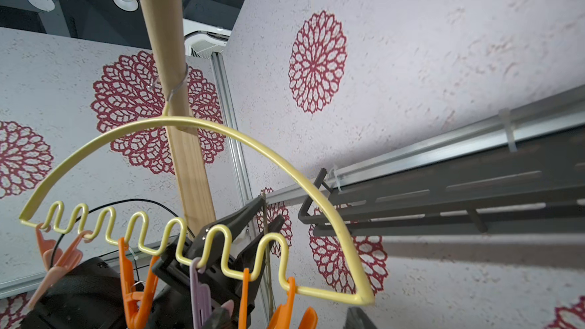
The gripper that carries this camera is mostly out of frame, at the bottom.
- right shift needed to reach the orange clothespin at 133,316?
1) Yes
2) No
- 2
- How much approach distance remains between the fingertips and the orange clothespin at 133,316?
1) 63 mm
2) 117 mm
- 1
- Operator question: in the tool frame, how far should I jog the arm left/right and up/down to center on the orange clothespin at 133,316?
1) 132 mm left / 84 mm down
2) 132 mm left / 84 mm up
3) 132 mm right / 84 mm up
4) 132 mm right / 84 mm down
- 1
